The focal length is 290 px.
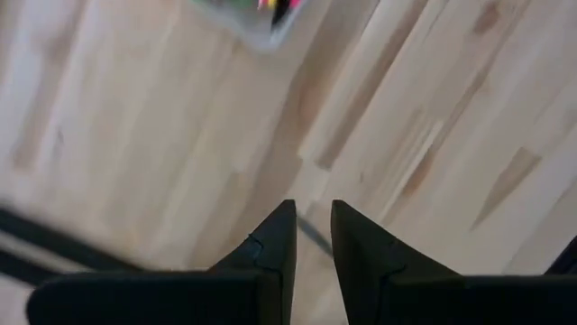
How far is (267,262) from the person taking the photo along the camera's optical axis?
6.2 centimetres

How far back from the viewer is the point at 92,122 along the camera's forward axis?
1.048ft

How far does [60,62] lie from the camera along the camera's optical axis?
305 millimetres

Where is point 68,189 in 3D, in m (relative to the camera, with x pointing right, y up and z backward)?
(-0.257, -0.028, -0.335)

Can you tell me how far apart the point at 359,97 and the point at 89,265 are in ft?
1.221

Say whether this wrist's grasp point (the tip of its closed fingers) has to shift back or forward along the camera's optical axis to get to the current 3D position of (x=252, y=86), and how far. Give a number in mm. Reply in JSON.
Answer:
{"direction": "forward", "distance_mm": 207}

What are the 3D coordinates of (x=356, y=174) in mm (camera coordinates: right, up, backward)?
(77, -11, -340)

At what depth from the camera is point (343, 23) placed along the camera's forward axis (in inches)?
11.96

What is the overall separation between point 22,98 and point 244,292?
16.00 inches

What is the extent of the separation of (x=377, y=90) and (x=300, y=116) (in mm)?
88

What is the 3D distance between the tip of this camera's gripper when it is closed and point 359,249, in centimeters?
3.9

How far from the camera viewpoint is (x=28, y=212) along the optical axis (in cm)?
33.9

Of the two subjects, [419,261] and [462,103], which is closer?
[419,261]

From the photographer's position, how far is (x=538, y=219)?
357mm

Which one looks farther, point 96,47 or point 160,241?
point 160,241

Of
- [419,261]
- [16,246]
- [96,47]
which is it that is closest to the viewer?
[419,261]

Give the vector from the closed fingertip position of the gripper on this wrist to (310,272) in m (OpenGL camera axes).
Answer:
(0.015, -0.115, -0.256)

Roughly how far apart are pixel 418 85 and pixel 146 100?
0.298 m

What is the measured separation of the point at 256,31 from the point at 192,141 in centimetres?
13.7

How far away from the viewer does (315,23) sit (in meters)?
0.303

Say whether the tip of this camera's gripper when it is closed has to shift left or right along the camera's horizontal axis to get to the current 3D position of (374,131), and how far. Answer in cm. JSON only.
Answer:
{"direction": "right", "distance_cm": 8.5}

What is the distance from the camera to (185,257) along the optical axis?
357 millimetres

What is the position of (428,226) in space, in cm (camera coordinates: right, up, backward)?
(16.9, -7.5, -35.6)

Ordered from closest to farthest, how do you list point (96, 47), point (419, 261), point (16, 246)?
point (419, 261) < point (96, 47) < point (16, 246)

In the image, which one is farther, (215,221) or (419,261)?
(215,221)

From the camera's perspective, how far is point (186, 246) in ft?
1.162

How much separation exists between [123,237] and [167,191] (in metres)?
0.082
